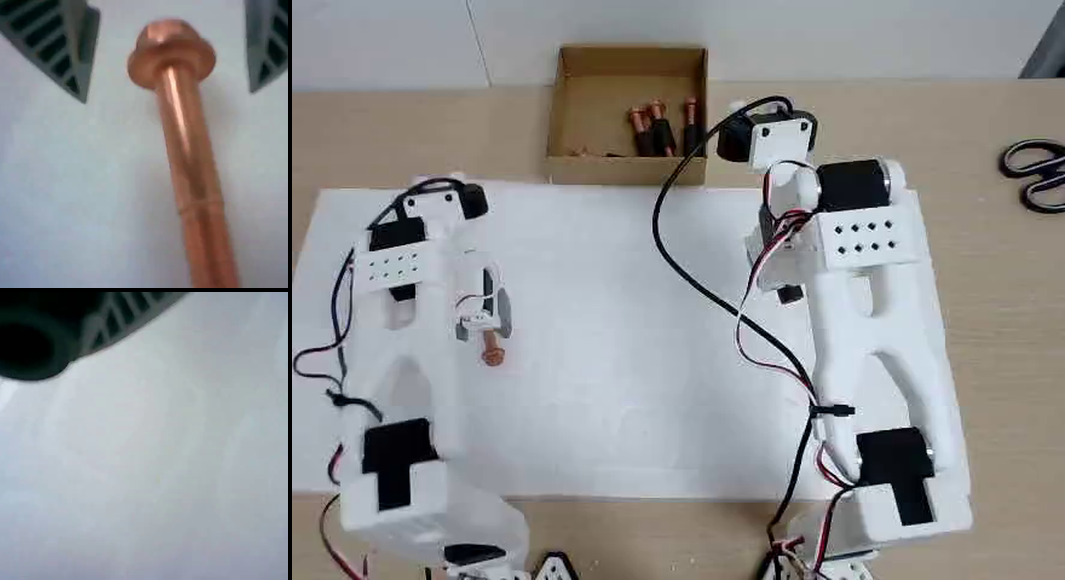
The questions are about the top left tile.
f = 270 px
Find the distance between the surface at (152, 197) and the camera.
roughly 16.7 cm
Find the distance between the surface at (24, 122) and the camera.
roughly 13.9 cm
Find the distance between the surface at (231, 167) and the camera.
roughly 15.3 cm
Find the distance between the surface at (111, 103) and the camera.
roughly 13.2 cm
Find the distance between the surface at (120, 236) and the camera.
roughly 18.9 cm
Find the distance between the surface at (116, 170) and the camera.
roughly 15.6 cm
